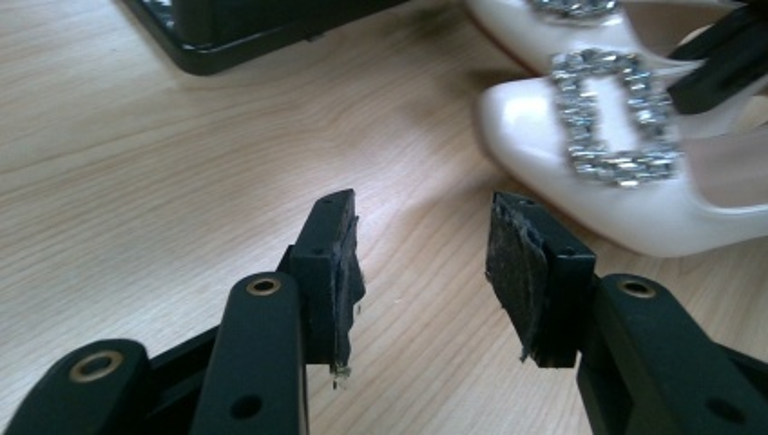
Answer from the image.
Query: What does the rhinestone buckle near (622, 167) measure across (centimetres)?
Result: 3.8 cm
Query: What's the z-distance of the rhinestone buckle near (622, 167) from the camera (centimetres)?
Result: 14.5 cm
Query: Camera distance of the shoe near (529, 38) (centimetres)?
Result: 18.5 cm
